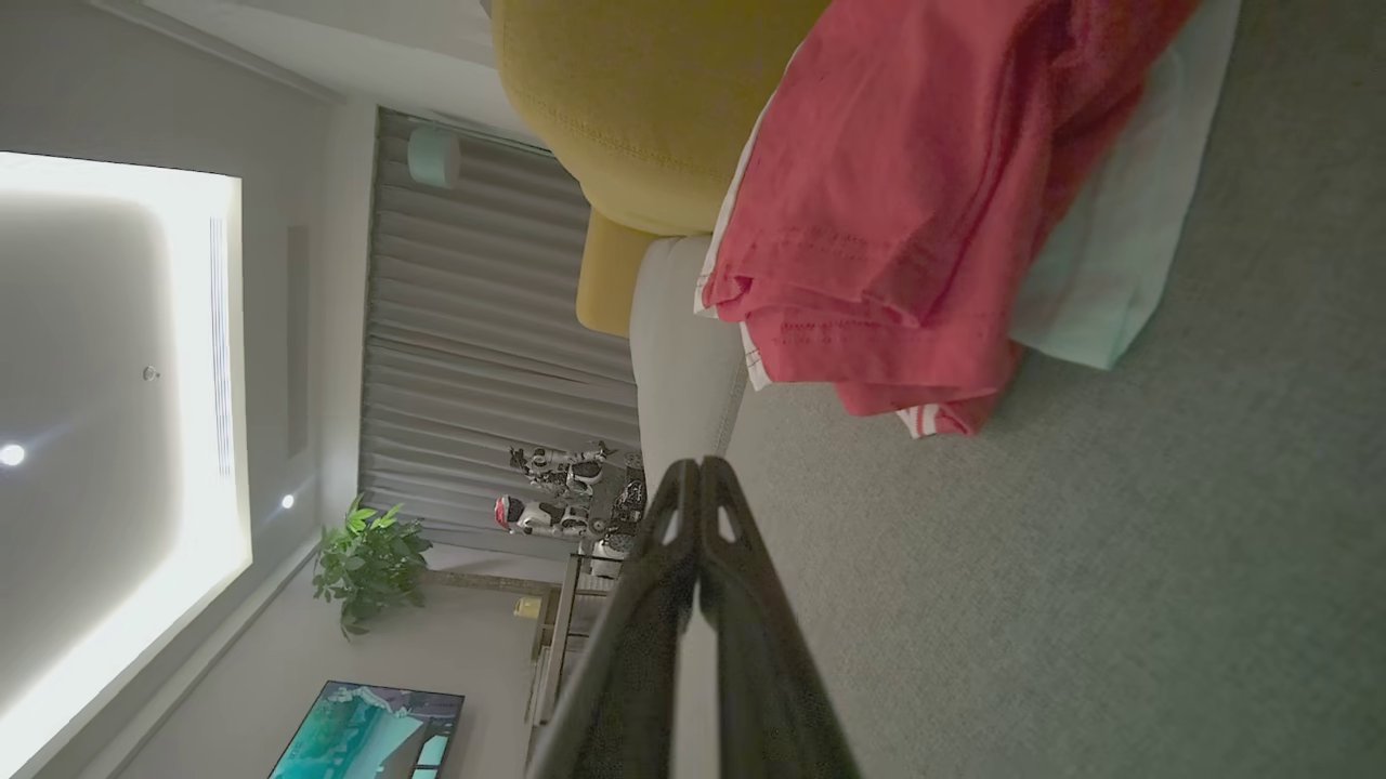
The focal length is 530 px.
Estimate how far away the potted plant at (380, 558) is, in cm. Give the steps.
Actual size: about 72.4 cm
Edge pixels: (325, 600), (421, 527)
Apparent size = sqrt((421 - 325)^2 + (600 - 527)^2) = 121 px
Distance from the camera = focal length * actual size / apparent size = 530 * 72.4 / 121 = 317.1 cm
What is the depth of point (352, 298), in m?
3.531
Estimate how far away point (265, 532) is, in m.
3.442
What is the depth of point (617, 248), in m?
2.808
